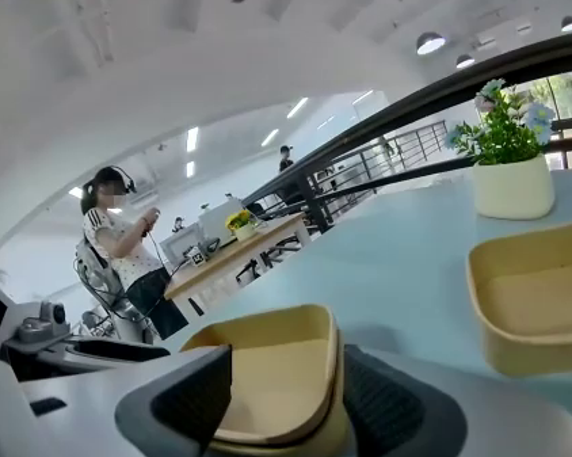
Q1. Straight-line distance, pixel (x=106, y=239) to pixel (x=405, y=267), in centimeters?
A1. 121.9 centimeters.

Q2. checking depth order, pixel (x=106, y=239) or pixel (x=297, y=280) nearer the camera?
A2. Pixel (x=297, y=280).

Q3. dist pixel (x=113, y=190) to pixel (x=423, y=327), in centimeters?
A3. 138.6 centimeters.

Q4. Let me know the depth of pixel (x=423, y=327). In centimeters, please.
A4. 14.8 centimeters.

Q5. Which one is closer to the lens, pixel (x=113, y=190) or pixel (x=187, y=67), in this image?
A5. Pixel (x=113, y=190).

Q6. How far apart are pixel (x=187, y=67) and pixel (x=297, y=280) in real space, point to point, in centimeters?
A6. 295.6 centimeters.

